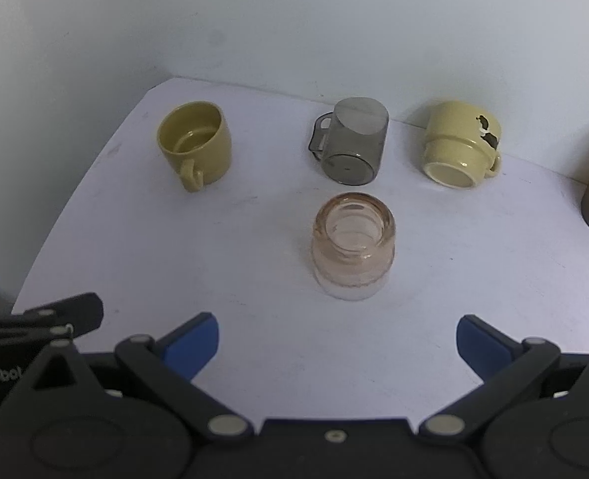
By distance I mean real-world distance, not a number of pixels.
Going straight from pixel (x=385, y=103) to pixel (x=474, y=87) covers 0.114 m.
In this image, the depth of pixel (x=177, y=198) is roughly 0.452 m.
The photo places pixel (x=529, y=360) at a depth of 0.071 m.
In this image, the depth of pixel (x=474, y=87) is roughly 0.345 m.
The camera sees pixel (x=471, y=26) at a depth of 0.286 m.
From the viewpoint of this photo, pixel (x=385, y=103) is 0.422 m away.
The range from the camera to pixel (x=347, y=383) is 0.316 m.
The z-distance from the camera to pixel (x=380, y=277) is 0.328 m.
